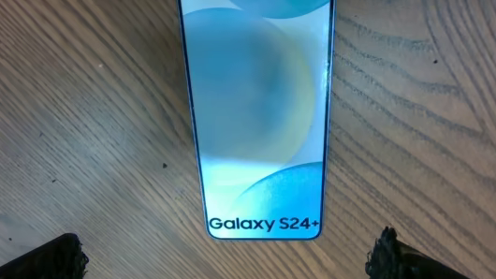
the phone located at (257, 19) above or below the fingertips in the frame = Above.
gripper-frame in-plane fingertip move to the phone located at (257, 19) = Right 13 mm, then up 62 mm.
